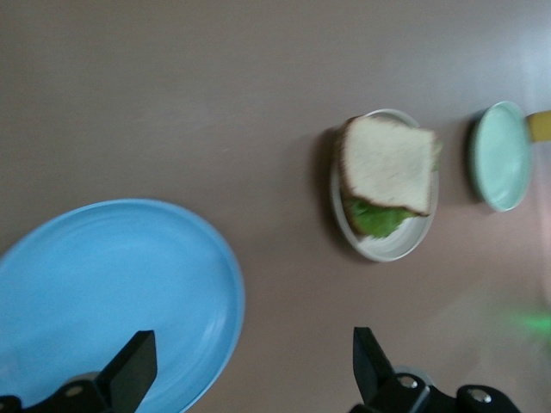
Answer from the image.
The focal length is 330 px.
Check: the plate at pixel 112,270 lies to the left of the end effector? Yes
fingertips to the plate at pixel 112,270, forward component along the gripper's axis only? 116 millimeters more.
